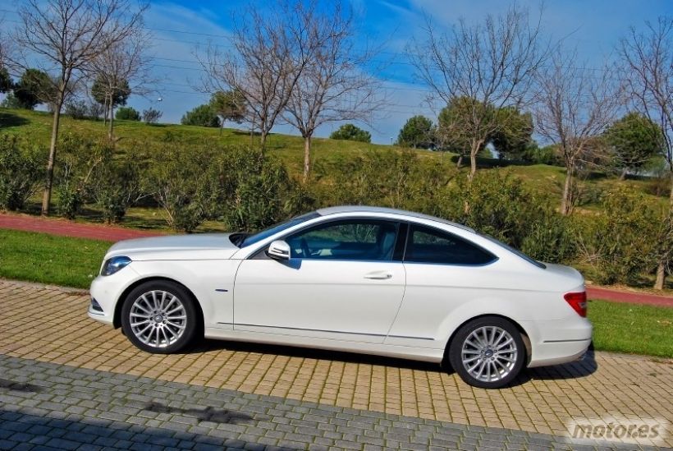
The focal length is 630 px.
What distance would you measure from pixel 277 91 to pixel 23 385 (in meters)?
19.6

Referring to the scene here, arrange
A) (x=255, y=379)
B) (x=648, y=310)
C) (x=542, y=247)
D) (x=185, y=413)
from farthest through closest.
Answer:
(x=542, y=247) → (x=648, y=310) → (x=255, y=379) → (x=185, y=413)

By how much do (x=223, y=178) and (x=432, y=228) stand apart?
31.0 feet

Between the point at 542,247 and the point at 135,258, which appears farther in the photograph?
the point at 542,247

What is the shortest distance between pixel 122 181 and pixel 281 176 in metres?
4.98

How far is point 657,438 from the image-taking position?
477cm

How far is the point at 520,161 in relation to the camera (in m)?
49.9

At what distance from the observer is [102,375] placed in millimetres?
4949

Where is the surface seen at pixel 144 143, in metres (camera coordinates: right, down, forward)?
(-5.61, -2.40, 18.31)

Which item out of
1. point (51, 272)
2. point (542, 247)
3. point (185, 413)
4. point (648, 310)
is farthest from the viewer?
point (542, 247)

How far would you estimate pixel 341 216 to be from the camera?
5.86 m

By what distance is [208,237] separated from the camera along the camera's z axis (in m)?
6.48

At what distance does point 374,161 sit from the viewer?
15.2m

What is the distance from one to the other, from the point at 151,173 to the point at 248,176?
3160mm

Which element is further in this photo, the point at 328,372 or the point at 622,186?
the point at 622,186

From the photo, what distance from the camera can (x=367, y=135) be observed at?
54.8 metres

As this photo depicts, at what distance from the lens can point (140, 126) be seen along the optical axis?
46000mm

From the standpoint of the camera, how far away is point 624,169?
34344 mm

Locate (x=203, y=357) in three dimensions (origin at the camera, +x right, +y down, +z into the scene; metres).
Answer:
(-1.21, 1.20, 5.66)

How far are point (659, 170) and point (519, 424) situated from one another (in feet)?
121

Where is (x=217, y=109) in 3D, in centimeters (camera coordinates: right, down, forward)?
(-839, -813, 4391)

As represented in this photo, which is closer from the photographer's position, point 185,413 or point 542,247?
point 185,413

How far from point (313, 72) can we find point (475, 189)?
11.6 meters
